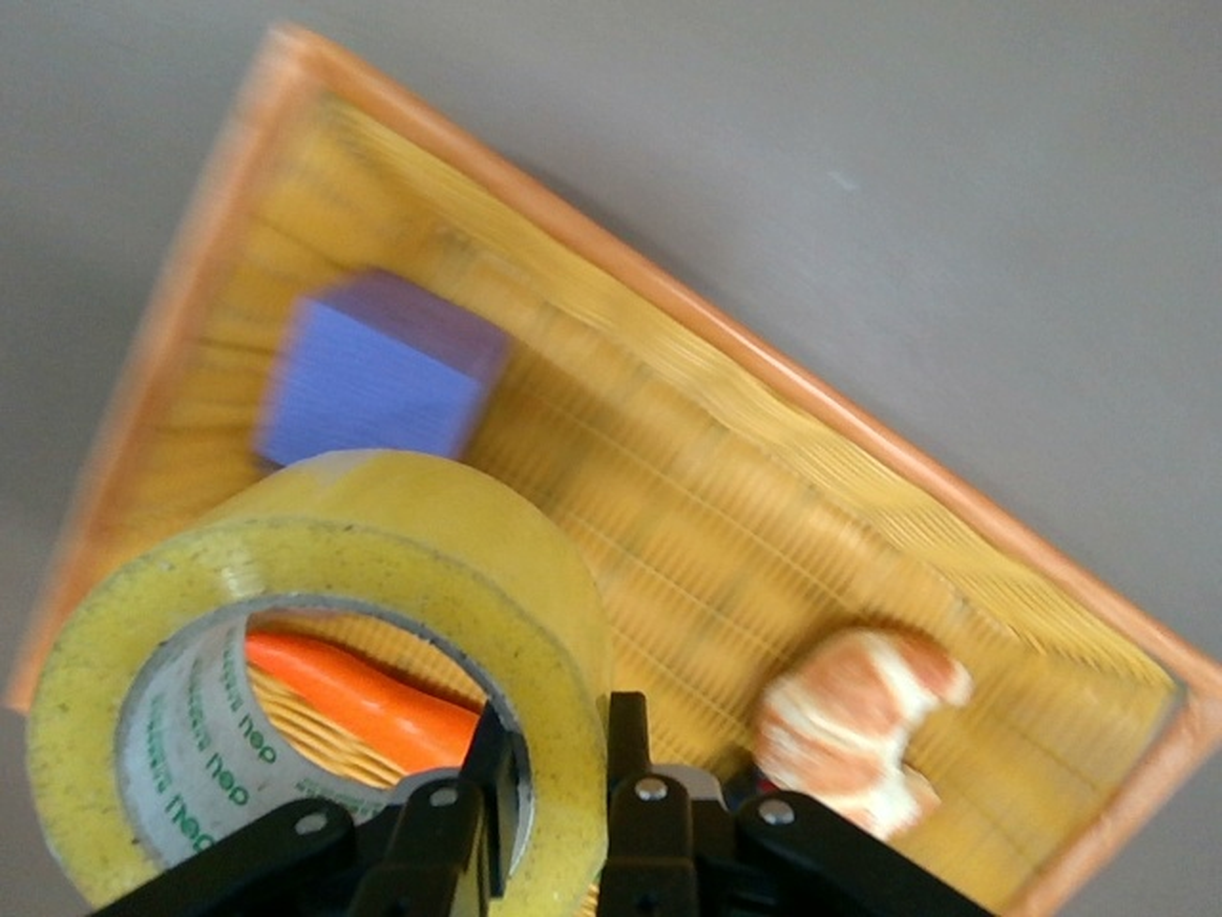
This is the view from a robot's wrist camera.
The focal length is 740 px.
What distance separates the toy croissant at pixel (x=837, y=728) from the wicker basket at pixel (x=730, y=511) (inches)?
about 3.8 inches
